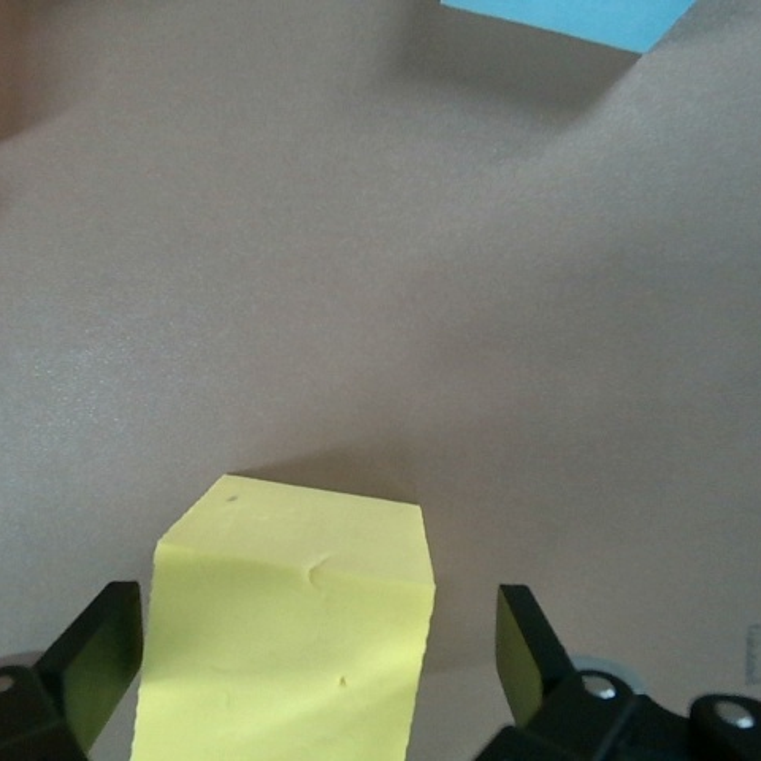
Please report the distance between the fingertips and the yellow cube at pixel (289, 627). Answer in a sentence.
The straight-line distance between the gripper tips and the yellow cube at pixel (289, 627) is 1.3 in.
